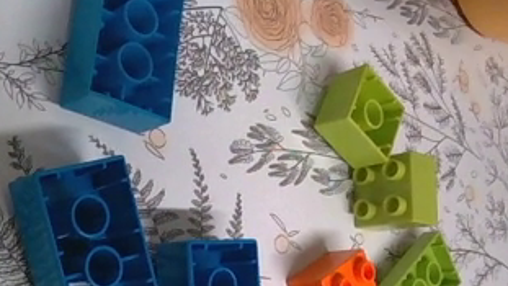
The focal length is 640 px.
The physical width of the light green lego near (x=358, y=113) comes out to 4.0 cm.
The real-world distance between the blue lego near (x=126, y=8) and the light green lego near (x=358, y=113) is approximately 12.4 cm.
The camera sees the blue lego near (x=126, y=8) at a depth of 20.3 cm.
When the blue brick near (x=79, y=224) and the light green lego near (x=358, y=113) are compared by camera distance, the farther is the light green lego.
